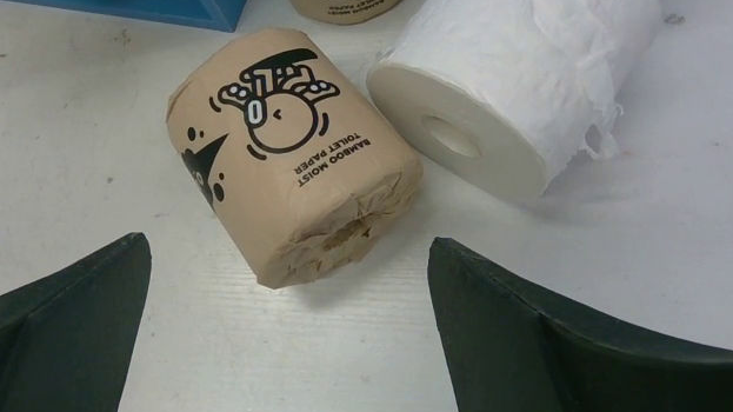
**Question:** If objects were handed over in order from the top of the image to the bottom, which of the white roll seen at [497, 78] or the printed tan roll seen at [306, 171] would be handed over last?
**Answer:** The printed tan roll

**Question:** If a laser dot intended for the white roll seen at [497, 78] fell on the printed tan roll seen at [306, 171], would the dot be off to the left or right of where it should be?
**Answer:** Left

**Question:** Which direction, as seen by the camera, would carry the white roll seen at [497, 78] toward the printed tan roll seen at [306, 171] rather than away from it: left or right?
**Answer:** Left

